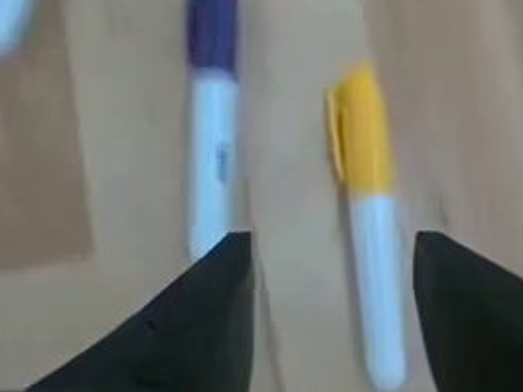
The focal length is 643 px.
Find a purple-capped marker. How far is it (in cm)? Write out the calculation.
Position in the image: (212, 122)
Opposite edges: (188, 105), (239, 105)
Span in the image = 239 - 188 = 51 px
True span ≈ 1.4 cm
Depth = focal length · true span / span in the image = 643 · 1.4 / 51 = 17.7 cm
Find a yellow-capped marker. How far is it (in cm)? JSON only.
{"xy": [368, 229], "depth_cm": 17.2}
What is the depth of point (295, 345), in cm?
17.1
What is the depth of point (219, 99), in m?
0.173
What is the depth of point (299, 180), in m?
0.181
